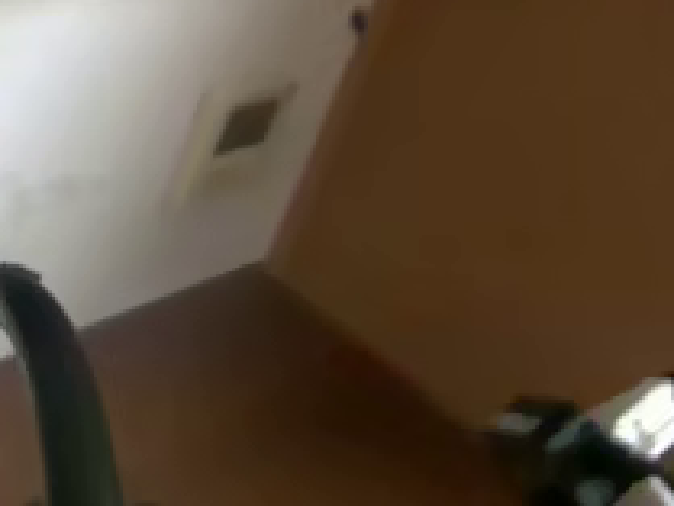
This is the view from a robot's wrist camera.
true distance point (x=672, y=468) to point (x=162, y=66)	0.516 m
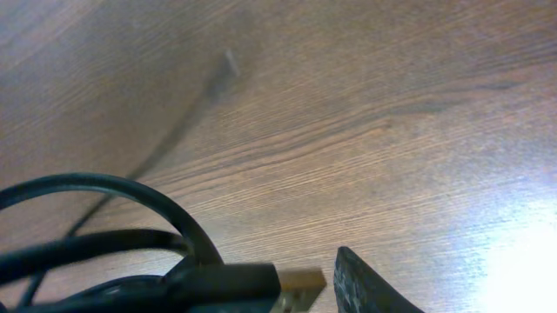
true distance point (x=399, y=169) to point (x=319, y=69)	0.122 m
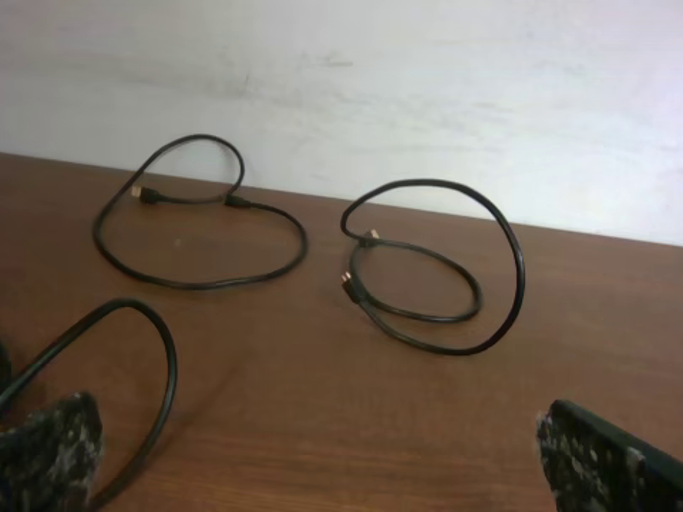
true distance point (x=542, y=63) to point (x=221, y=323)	0.459 m
